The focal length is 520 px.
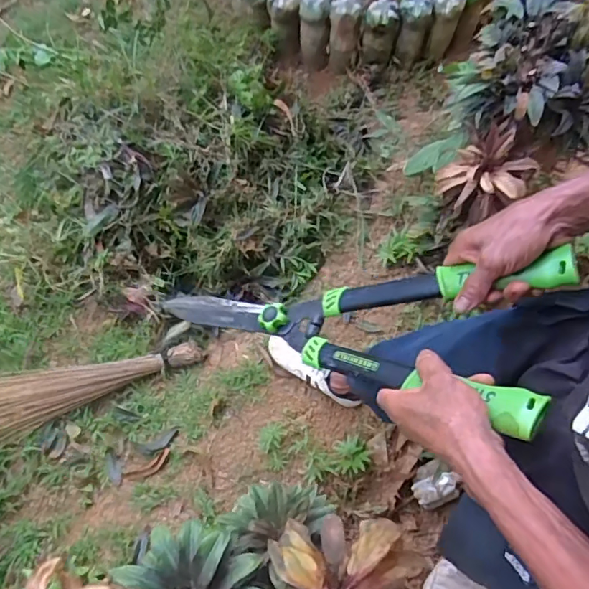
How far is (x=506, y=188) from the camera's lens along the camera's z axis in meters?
0.96

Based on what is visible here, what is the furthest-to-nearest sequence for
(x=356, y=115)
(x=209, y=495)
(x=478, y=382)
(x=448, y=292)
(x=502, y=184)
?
(x=356, y=115) > (x=209, y=495) > (x=502, y=184) > (x=448, y=292) > (x=478, y=382)

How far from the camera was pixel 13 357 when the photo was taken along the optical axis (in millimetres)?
1327

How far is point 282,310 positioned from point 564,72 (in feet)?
2.21

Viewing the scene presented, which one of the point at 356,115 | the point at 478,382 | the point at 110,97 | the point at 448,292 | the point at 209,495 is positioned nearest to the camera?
the point at 478,382

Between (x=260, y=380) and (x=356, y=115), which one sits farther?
(x=356, y=115)

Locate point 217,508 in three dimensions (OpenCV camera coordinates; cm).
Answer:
(-17.5, 48.6, 113.6)

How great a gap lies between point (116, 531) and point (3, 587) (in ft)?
0.86

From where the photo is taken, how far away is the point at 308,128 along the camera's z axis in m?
1.44

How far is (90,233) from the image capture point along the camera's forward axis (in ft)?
4.25

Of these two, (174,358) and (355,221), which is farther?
(355,221)

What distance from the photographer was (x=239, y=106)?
135.0 cm

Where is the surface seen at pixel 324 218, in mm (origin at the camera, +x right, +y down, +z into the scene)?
(77, -197, 1385)

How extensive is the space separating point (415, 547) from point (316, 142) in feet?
3.58

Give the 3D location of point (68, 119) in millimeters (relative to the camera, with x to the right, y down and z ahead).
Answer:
(-620, -475, 1439)

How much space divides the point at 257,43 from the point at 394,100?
49.3cm

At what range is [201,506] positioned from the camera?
3.723 ft

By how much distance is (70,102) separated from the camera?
142.1cm

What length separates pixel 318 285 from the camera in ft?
4.43

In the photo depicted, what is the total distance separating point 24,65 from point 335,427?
1512mm

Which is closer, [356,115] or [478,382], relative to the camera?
[478,382]

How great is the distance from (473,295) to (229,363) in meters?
0.87

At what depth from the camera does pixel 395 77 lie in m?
1.67
